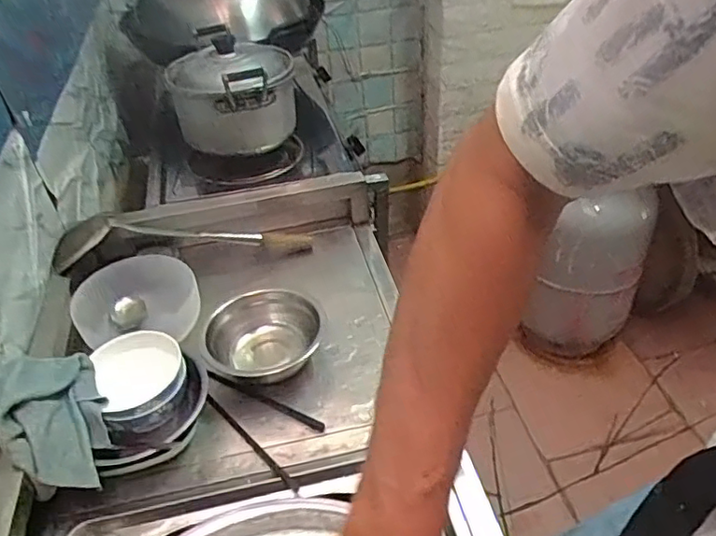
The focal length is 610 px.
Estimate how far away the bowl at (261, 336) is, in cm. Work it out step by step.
Endpoints: (202, 336), (321, 336)
True span ≈ 14.9 cm
Span in the image = 321 - 202 = 119 px
Distance = focal length × true span / span in the image = 610 × 14.9 / 119 = 76.4 cm
